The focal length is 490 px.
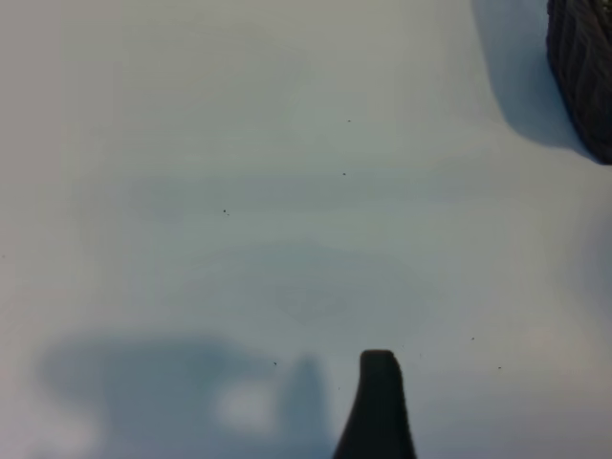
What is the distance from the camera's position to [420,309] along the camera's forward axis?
0.901ft

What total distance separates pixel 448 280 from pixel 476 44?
194mm

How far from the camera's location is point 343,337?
26.8 centimetres

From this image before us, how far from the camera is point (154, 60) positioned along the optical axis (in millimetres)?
361

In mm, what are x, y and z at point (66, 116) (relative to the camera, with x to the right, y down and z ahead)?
(-166, -68, 336)

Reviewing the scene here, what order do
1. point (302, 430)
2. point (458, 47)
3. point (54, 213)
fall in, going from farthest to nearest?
point (458, 47) > point (54, 213) > point (302, 430)

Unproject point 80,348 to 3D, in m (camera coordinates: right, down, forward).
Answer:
(-0.123, 0.070, 0.264)

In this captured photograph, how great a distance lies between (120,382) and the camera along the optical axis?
25.7 centimetres

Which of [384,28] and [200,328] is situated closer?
[200,328]

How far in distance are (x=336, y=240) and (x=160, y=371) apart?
120mm

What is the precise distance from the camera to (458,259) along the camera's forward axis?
28.9 cm

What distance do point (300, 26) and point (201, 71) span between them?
0.280 feet

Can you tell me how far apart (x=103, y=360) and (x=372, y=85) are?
245 millimetres

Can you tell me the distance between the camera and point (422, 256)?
11.38 inches

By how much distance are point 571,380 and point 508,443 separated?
4.9 centimetres

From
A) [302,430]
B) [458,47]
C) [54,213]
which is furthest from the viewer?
[458,47]

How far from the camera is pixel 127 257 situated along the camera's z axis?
28.9 cm

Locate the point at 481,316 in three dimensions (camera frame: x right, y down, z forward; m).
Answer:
(0.093, 0.055, 0.273)

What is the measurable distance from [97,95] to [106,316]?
0.528 feet

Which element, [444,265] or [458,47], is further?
[458,47]

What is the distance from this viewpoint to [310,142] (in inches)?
12.88

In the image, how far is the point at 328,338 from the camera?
10.52 inches

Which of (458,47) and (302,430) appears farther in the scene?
(458,47)
